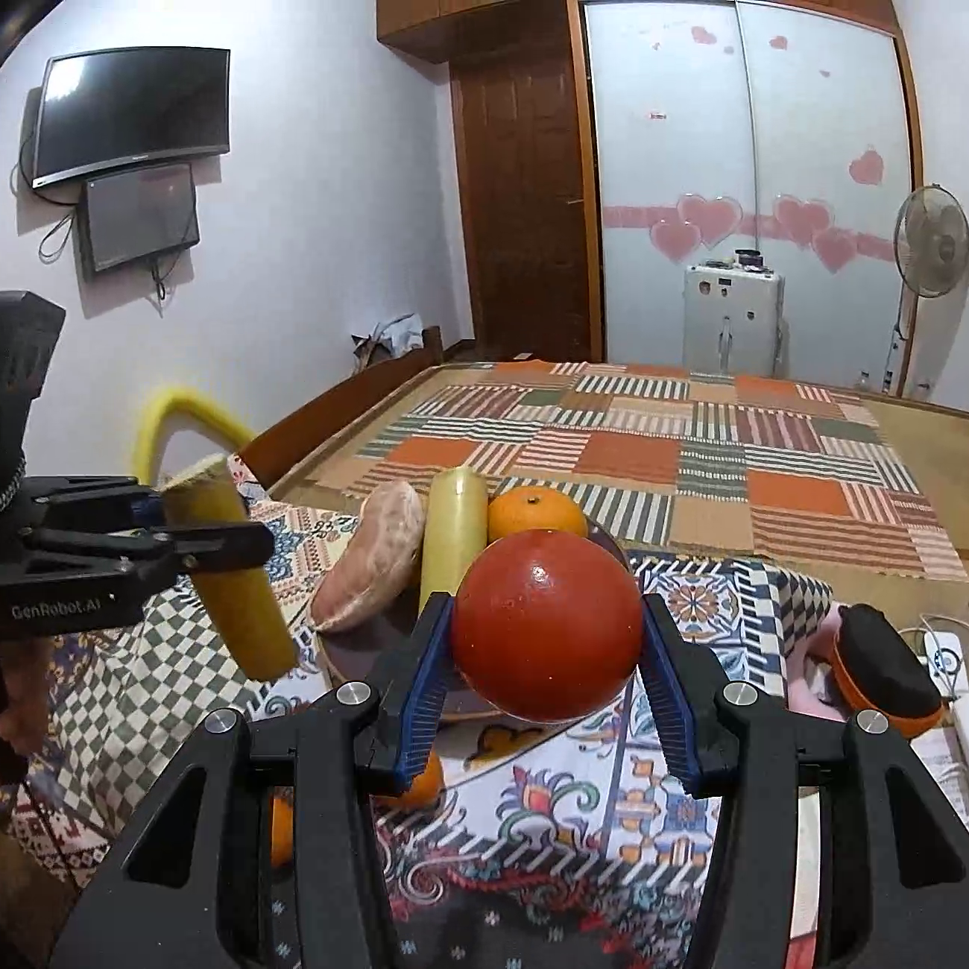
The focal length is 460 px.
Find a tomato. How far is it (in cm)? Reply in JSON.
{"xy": [548, 613], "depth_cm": 9.3}
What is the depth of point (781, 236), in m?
1.55
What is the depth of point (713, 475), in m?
0.76
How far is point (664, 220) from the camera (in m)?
1.69
